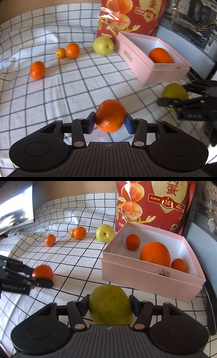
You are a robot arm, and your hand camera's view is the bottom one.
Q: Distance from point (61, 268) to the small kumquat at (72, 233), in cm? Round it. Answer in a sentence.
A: Measured point to point, the small kumquat at (72, 233) and point (61, 268) are 17 centimeters apart.
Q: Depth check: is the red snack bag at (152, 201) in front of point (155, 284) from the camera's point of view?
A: No
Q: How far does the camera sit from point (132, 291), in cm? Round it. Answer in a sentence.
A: From the viewpoint of this photo, point (132, 291) is 19 centimeters away.
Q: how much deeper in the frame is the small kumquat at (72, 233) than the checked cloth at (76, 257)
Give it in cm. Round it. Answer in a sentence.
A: The depth gap between the checked cloth at (76, 257) and the farther small kumquat at (72, 233) is 7 centimeters.
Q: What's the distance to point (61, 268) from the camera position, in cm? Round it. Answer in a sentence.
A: Along the camera's viewing axis, point (61, 268) is 23 centimeters out.
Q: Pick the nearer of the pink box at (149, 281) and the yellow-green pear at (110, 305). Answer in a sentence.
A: Between the pink box at (149, 281) and the yellow-green pear at (110, 305), the lens is nearest to the yellow-green pear.
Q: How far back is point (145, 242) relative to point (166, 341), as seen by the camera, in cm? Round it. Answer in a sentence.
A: How much farther point (145, 242) is than point (166, 341) from the camera: 27 centimeters.
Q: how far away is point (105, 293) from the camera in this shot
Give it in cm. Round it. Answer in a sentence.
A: As far as I can tell, point (105, 293) is 11 centimeters from the camera.
